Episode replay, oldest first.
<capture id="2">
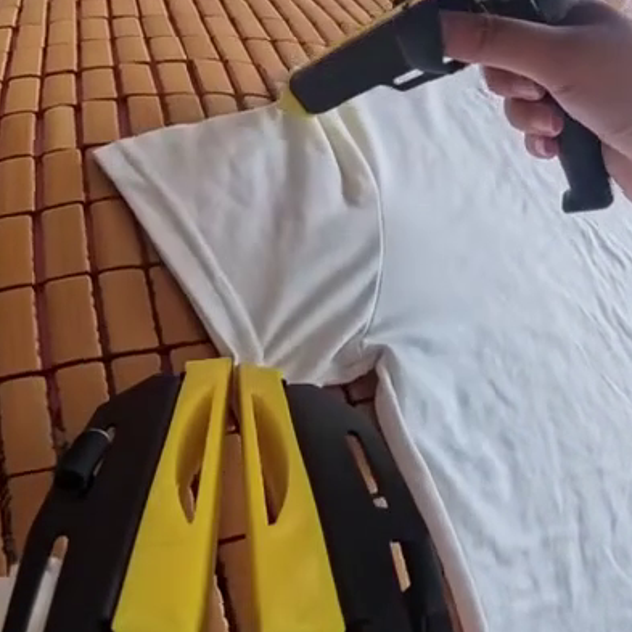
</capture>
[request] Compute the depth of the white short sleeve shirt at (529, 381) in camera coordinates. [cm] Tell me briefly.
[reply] I'd estimate 22.7 cm.
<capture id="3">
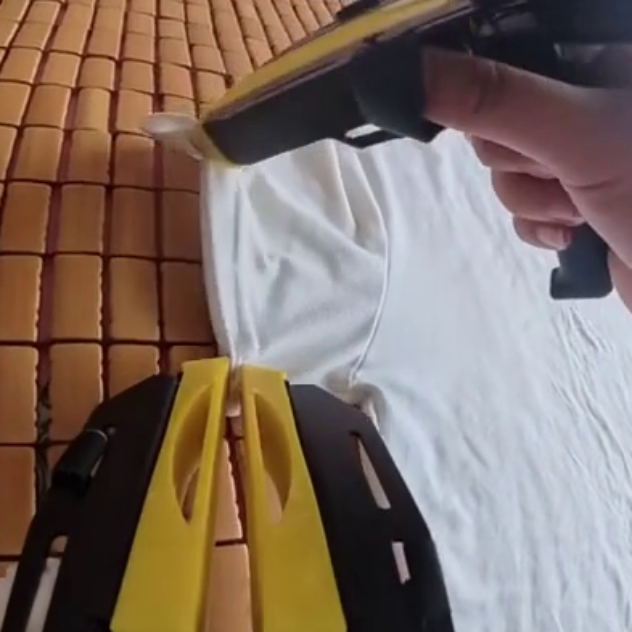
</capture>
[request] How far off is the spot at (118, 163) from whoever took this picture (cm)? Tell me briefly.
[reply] That's 20.3 cm.
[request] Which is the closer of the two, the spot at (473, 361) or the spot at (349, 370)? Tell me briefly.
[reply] The spot at (349, 370), it seems.
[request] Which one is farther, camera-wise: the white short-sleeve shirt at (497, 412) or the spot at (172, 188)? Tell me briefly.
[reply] The white short-sleeve shirt at (497, 412) sits farther back.
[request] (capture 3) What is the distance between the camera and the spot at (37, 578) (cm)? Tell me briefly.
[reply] That's 5.5 cm.
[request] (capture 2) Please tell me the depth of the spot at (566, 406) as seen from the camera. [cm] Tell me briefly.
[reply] 22.8 cm from the camera.
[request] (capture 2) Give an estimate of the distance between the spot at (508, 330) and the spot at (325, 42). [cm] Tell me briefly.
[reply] They're about 26.5 cm apart.
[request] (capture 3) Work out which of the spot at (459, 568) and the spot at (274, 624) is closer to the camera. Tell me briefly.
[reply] Going with the spot at (274, 624).
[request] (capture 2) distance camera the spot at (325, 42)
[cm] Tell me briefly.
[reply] Estimated at 33.6 cm.
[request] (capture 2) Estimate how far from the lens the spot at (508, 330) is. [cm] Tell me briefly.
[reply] The spot at (508, 330) sits about 23.9 cm away.
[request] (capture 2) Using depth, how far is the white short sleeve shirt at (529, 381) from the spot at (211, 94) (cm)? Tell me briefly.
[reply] 24.7 cm
